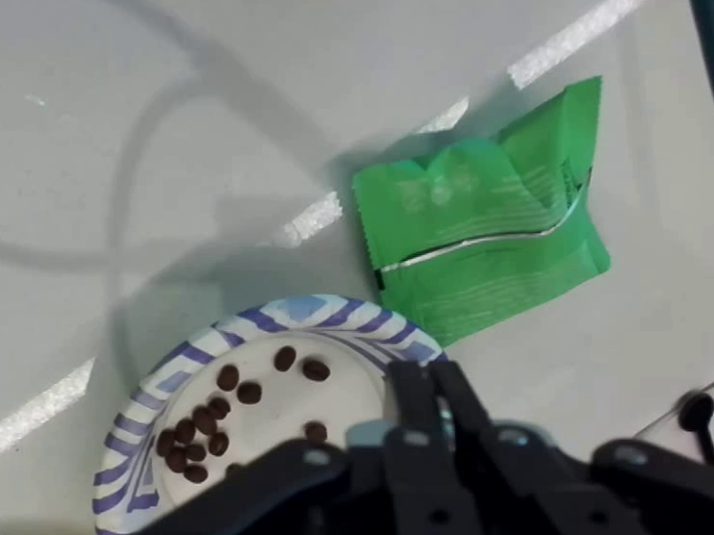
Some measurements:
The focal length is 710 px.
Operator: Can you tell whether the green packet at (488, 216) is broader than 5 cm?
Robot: yes
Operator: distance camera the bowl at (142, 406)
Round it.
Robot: 24 cm
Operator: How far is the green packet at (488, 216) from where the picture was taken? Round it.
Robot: 26 cm
